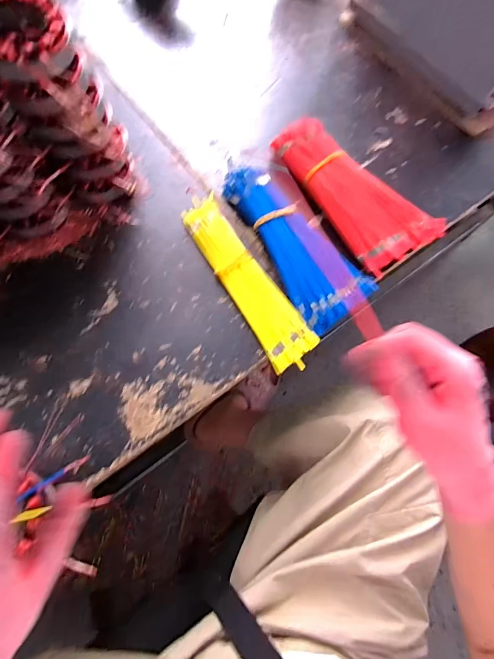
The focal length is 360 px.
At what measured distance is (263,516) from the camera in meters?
0.516

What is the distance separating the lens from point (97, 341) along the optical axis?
41.6cm

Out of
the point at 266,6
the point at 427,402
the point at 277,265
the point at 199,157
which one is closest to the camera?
the point at 427,402

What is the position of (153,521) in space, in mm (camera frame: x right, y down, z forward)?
(-218, 448, 841)

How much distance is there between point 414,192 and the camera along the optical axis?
55.5 cm

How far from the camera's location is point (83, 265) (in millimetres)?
451

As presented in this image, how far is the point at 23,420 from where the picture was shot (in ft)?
1.234

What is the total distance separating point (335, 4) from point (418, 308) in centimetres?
78.1

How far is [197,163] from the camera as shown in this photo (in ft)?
1.672

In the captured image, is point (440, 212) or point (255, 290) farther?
point (440, 212)

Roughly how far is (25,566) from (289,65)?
2.538 feet

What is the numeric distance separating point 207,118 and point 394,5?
14.98 inches

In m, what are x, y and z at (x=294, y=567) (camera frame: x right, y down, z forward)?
(0.054, 0.268, 0.408)

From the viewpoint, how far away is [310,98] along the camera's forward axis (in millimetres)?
613

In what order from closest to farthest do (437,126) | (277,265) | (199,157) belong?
1. (277,265)
2. (199,157)
3. (437,126)

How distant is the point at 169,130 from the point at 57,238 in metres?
0.235

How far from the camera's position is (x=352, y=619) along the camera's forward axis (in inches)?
15.17

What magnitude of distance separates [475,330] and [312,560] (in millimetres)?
1009

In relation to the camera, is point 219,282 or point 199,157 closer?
point 219,282

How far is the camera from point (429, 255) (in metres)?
1.046

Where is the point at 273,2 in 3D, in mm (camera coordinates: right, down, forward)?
(49, -608, 673)

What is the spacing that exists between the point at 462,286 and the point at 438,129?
692 millimetres
